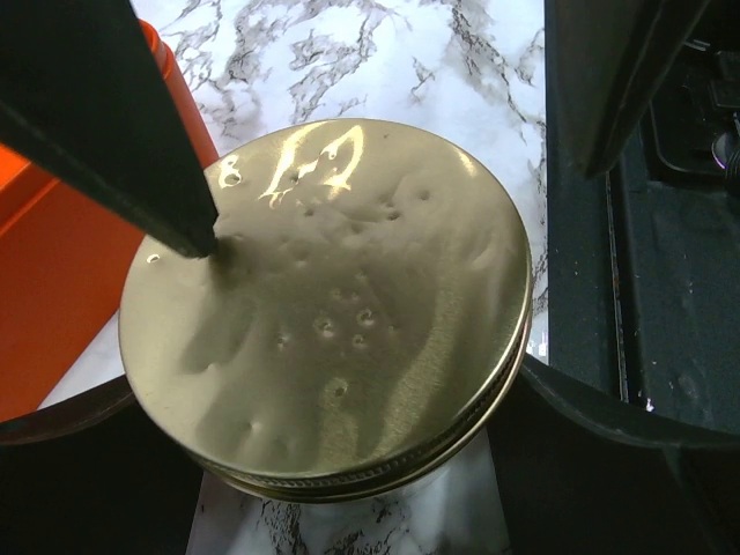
Query: Quick one: fingertip distance to the lid near x=322, y=359?
Result: Distance is 7.2 cm.
